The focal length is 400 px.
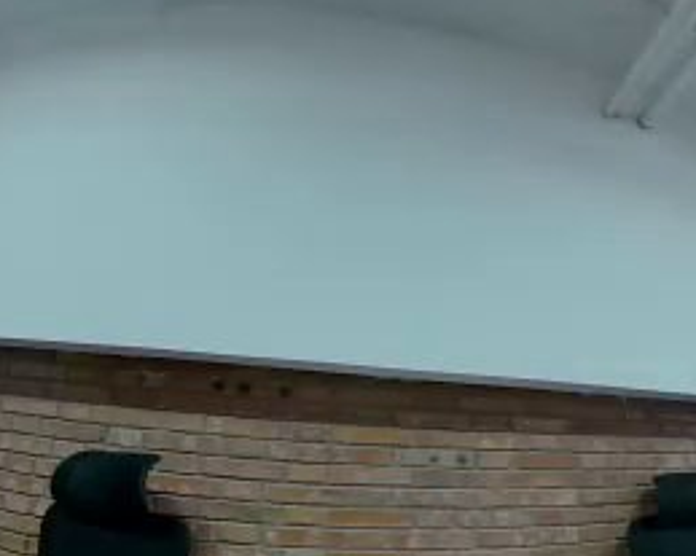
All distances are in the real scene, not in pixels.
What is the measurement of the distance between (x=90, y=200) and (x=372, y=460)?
3.884 feet

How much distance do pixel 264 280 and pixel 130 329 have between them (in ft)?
1.25

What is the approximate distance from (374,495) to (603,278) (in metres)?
1.02

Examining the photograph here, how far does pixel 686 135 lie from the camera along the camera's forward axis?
1699mm

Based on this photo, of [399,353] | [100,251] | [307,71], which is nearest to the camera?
[399,353]

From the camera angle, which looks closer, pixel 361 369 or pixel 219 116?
pixel 361 369

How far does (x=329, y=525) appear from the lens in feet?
3.11

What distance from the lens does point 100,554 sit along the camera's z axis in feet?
2.49

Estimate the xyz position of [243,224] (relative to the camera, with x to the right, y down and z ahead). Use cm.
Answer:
(-30.2, -15.9, 122.7)

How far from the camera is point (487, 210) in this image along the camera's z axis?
129.2 cm

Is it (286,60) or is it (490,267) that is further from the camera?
(286,60)

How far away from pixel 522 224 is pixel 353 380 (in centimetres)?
74.5

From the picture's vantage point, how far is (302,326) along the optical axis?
1.08 meters

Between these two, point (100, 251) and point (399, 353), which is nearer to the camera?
point (399, 353)

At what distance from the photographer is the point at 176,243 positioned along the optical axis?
1.20 m

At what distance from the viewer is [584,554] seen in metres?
0.88

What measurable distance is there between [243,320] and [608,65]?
6.781 ft

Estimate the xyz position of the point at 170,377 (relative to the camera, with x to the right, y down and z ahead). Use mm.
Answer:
(-520, 264, 1148)

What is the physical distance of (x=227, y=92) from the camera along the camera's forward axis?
1497mm

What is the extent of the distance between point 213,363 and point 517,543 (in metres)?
1.03

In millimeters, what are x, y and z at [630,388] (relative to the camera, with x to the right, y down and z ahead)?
(856, 302, 1012)

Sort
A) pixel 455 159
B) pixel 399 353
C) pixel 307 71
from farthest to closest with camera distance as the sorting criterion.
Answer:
pixel 307 71 > pixel 455 159 > pixel 399 353

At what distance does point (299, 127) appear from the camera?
1.42 metres
